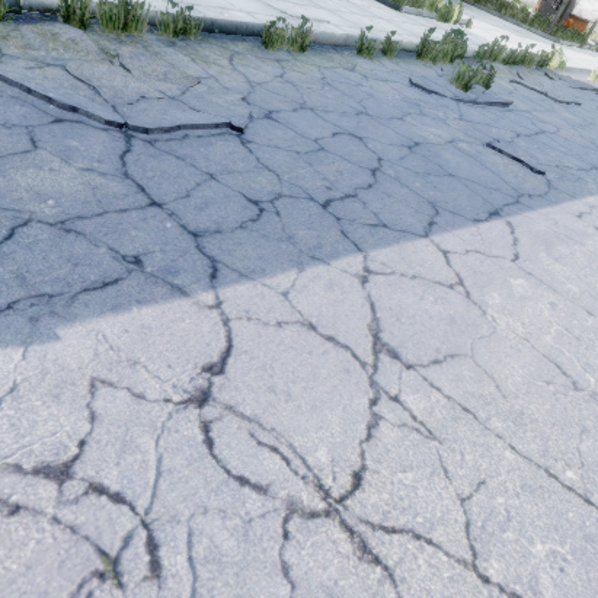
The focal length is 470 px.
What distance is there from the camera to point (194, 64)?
15.3 feet

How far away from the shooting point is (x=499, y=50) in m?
10.7

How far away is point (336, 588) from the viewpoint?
4.22 feet

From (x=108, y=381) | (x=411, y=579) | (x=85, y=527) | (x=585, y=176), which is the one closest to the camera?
(x=85, y=527)

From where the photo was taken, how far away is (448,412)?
6.55 feet

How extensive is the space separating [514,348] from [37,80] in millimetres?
3474

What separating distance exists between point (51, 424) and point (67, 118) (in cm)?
233

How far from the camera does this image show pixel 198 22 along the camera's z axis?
5255mm

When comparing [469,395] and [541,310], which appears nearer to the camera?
[469,395]

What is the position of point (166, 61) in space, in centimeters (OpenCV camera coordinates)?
(-114, -200, 427)

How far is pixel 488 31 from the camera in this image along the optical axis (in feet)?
53.4

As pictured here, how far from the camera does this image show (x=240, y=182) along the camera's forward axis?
10.2 feet

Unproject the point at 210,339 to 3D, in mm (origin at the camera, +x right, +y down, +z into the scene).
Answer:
(-371, 180, 1932)

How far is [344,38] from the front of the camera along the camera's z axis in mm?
7268

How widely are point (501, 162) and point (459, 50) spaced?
4688 millimetres

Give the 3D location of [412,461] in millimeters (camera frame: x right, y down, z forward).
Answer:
(435, 632, 1728)

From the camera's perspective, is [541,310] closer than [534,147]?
Yes

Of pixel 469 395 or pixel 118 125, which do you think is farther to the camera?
pixel 118 125

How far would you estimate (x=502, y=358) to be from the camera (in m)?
2.42

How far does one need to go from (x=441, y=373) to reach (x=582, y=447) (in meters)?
0.71

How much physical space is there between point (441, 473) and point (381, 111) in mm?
4514

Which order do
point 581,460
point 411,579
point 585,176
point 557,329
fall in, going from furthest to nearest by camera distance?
point 585,176, point 557,329, point 581,460, point 411,579

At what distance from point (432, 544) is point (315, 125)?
371 cm
